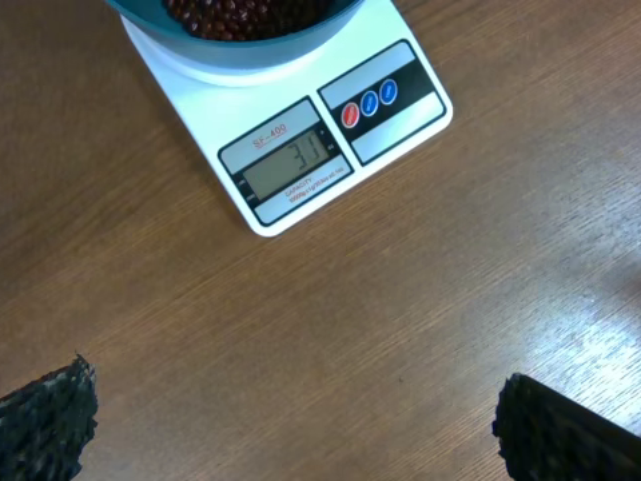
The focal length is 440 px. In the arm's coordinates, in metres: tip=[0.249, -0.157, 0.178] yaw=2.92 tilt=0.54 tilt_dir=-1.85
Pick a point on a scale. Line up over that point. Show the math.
Scale: pixel (298, 126)
Going straight down, the gripper lands at: (291, 318)
Error right in the picture ≈ 0.003 m
Error up in the picture ≈ 0.121 m
Picture right, in the arm's axes = (cos(yaw), sin(yaw)) = (cos(2.92), sin(2.92)) = (-0.976, 0.220)
Picture up, in the arm's axes = (-sin(yaw), cos(yaw)) = (-0.220, -0.976)
Move = error right × picture right + error up × picture up = 0.003 × (-0.976, 0.220) + 0.121 × (-0.220, -0.976) = (-0.030, -0.117) m
Goal = tip + move = (0.249, -0.157) + (-0.030, -0.117) = (0.219, -0.274) m
Length of the move = √((-0.030)² + (-0.117)²) = 0.121 m
Already lined up (within 0.02 m)? 0.121 ≥ 0.02, so no
